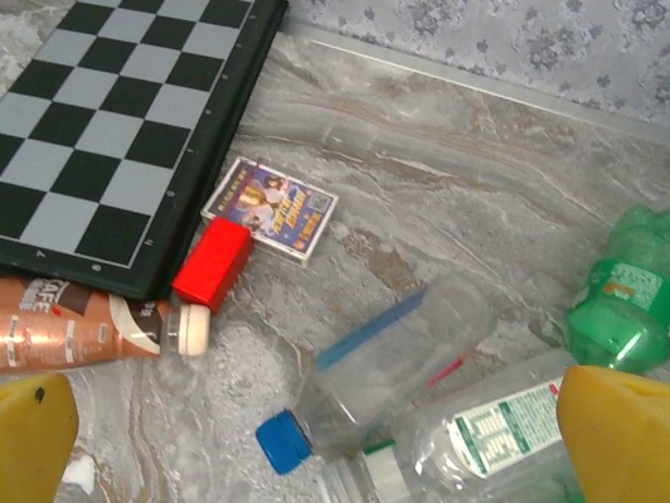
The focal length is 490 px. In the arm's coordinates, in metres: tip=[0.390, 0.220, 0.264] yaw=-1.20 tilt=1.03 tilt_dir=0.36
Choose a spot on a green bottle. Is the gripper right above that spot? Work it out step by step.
Green bottle: at (626, 312)
Where the gripper would land: (308, 489)
Offset right in the picture ≈ 0.195 m
Offset up in the picture ≈ 0.088 m
Picture right, in the arm's axes = (cos(yaw), sin(yaw)) = (cos(-1.20), sin(-1.20)) = (0.362, -0.932)
Picture up, in the arm's axes = (-sin(yaw), cos(yaw)) = (0.932, 0.362)
Move = offset right * picture right + offset up * picture up = 0.195 * (0.362, -0.932) + 0.088 * (0.932, 0.362) = (0.153, -0.150) m
New position = tip + move = (0.390, 0.220) + (0.153, -0.150) = (0.543, 0.070) m
Distance to move = sqrt(0.153^2 + (-0.150)^2) = 0.214 m
Lined up (within 0.02 m)? 0.214 >= 0.02, so no
